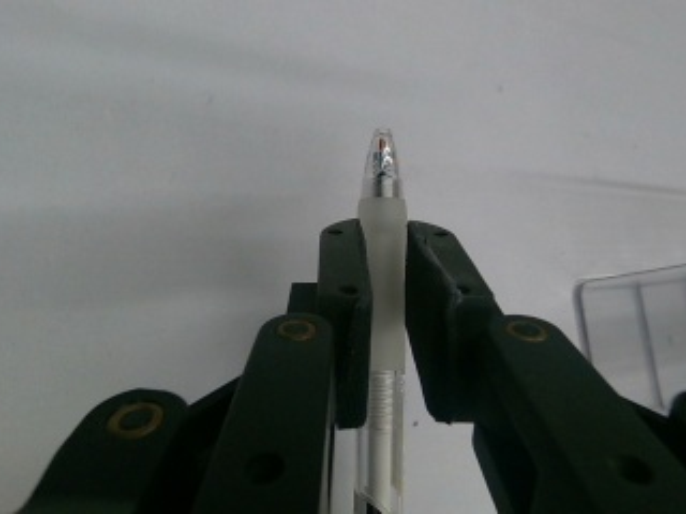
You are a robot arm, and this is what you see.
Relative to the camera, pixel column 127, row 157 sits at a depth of 12.5 centimeters.
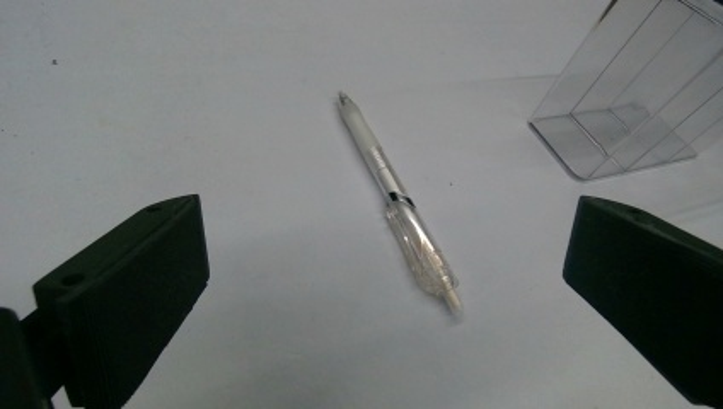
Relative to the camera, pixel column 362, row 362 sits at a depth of 14.8 centimeters.
